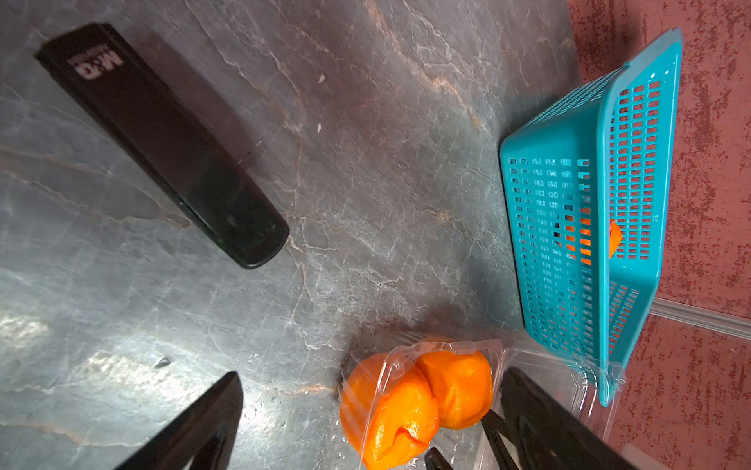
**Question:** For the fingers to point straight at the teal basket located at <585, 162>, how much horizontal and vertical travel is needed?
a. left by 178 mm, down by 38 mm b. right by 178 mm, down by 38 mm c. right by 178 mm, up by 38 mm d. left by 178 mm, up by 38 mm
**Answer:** c. right by 178 mm, up by 38 mm

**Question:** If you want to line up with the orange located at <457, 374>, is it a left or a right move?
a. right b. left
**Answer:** a. right

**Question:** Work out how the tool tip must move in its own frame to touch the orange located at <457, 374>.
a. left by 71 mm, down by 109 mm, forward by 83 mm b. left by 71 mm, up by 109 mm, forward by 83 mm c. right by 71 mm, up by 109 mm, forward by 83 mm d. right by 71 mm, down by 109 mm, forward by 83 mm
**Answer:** d. right by 71 mm, down by 109 mm, forward by 83 mm

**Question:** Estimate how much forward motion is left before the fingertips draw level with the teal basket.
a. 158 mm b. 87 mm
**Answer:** a. 158 mm

